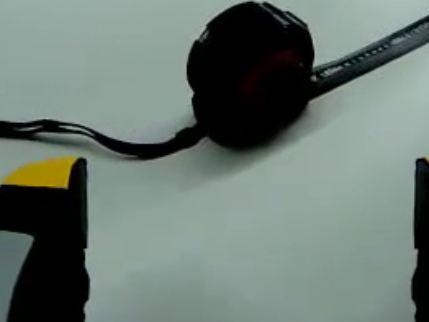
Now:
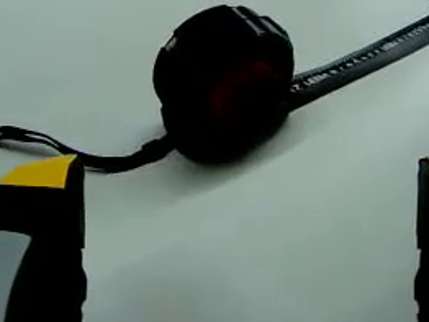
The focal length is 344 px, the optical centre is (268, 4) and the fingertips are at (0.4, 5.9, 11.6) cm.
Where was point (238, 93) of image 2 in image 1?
[266, 81]
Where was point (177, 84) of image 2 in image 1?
[209, 74]
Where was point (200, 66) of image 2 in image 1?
[231, 56]
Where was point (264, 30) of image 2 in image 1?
[289, 22]
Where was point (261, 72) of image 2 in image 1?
[286, 61]
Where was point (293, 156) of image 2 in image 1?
[313, 140]
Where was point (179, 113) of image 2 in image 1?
[209, 102]
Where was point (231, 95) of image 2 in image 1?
[260, 82]
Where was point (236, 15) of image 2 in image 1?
[263, 9]
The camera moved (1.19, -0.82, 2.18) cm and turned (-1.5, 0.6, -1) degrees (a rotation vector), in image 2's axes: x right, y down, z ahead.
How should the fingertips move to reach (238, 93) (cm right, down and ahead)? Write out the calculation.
Same point in image 1: (266, 81)
Lens distortion: small
Corrected for the turn = (266, 81) rotated by (1.5, -0.6, 1) degrees = (261, 72)
Shift in x = 261 - 238 = 23 px
Pixels from centre = 261 - 268 = -7 px
Depth = (focal length * move right - pixels from centre * move ahead) / shift = (344 * 1.19 - (-7) * 2.18) / 23 = (409.36 - (-15.26)) / 23 = 424.62 / 23 = 18.5 cm
Right of the camera = (x - centre x) * depth / focal length = (238 - 268) * 18.5 / 344 = -1.6 cm
Down from the camera = (y - centre y) * depth / focal length = (93 - 4) * 18.5 / 344 = 4.8 cm
Offset = (right, down, depth) - fingertips = (-1.6, 4.8, 18.5) - (0.4, 5.9, 11.6) = (-2.0, -1.1, 6.9) cm
If I closed now, would that point be between the fingertips? no
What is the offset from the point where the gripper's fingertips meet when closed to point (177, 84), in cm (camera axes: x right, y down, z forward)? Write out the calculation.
Same point in image 1: (209, 74)
Lens distortion: too large to triangulate
Depth by eye ≈ 18.2 cm
Right of the camera ≈ -5.0 cm
Down from the camera ≈ 4.4 cm
Offset = (right, down, depth) - fingertips = (-5.0, 4.4, 18.2) - (0.4, 5.9, 11.6) = (-5.4, -1.5, 6.6) cm
If I closed now, would that point be between the fingertips? no
